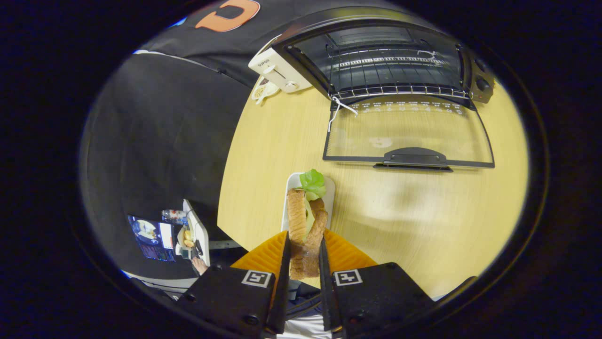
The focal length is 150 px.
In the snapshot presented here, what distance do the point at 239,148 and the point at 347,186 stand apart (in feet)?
1.275

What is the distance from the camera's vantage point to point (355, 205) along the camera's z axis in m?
0.231

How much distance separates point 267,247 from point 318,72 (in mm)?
275

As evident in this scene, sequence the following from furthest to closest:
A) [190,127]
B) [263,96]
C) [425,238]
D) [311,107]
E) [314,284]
[190,127] → [263,96] → [311,107] → [314,284] → [425,238]

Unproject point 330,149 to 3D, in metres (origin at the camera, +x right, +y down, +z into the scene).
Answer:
(0.049, -0.057, 0.281)

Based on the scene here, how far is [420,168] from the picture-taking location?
175 millimetres

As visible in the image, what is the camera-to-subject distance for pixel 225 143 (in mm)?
850

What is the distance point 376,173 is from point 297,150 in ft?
0.572

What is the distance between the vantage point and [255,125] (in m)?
0.449

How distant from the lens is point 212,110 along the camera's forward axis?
70.2cm

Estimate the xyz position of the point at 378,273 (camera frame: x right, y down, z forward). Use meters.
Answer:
(0.040, 0.061, 0.060)

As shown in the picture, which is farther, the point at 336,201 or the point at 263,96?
the point at 263,96

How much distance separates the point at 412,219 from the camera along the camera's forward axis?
174 millimetres

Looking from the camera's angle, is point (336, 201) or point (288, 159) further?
point (288, 159)

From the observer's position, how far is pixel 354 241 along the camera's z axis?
8.46 inches

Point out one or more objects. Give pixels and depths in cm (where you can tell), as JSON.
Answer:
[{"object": "sandwich", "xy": [303, 226]}, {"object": "white plate", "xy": [329, 197], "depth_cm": 24.6}, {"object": "open toaster oven", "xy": [390, 61]}]

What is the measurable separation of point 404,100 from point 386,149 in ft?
0.402

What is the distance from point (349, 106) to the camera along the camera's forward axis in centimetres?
27.1
